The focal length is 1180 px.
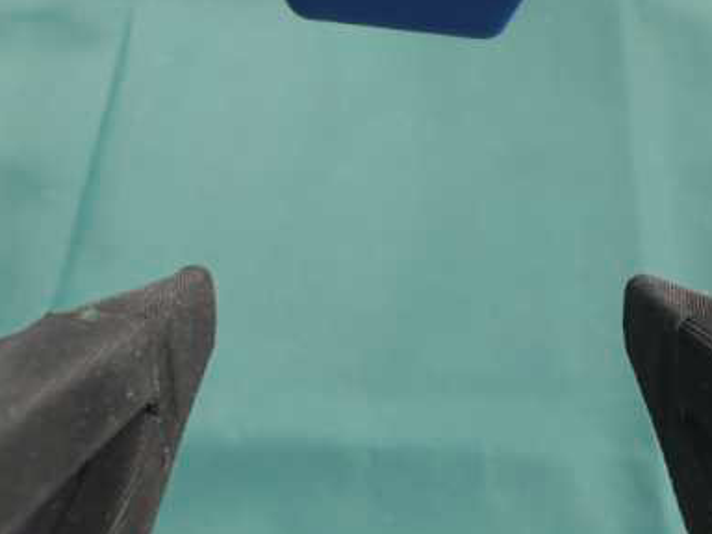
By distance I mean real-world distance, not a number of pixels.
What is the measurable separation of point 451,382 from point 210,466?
0.098 metres

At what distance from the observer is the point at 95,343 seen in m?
0.126

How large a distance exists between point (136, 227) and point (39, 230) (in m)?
0.040

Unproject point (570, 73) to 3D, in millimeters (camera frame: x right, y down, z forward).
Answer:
(101, -92, 555)

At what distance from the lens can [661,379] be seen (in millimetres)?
150

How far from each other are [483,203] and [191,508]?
0.181 metres

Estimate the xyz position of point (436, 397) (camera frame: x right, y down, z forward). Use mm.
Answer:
(31, 51, 459)

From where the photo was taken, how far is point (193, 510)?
1.419 feet

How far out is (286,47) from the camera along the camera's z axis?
22.17 inches

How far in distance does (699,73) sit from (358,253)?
0.194m

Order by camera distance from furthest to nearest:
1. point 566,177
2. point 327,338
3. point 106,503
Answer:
point 566,177 > point 327,338 > point 106,503

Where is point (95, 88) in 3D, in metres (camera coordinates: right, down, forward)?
(-0.120, -0.082, 0.548)

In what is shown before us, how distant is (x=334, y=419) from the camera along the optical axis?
1.487 ft

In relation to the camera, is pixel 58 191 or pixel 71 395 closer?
pixel 71 395

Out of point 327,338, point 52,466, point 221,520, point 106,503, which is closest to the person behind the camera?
point 52,466

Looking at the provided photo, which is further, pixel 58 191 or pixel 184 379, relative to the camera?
pixel 58 191

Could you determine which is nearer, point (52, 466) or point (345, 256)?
point (52, 466)

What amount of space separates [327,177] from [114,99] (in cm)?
10.8

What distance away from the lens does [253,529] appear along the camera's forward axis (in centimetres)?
42.9

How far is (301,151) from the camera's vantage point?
0.527 m

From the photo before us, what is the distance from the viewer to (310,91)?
547 millimetres

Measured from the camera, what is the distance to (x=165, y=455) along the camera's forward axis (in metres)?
0.148

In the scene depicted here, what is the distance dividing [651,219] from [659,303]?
0.371 meters
